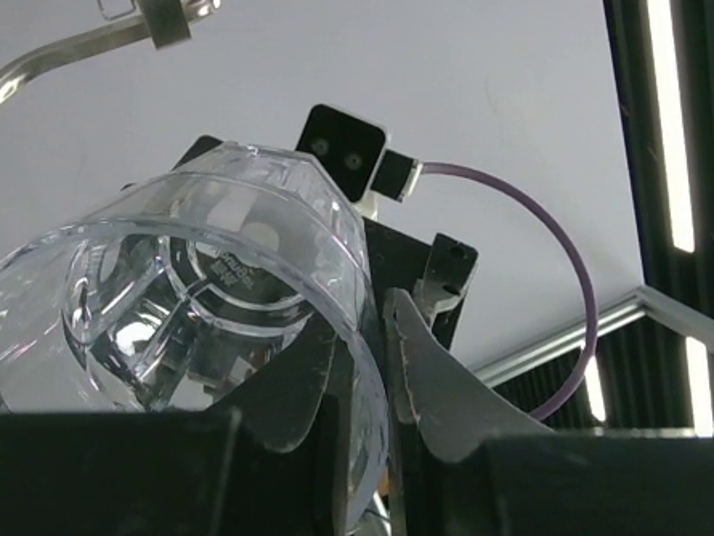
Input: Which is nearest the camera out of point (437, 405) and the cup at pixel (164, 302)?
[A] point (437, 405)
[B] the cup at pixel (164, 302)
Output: A
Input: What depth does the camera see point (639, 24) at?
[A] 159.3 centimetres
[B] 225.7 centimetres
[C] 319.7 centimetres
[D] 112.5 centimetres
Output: B
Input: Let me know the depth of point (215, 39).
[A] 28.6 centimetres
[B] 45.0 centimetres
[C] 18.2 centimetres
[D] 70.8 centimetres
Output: D
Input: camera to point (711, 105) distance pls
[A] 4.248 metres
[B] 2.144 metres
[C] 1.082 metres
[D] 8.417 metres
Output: B
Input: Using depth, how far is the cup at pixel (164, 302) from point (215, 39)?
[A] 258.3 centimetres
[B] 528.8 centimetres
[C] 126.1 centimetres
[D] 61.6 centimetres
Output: D
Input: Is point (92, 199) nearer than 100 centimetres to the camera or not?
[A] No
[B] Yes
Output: B
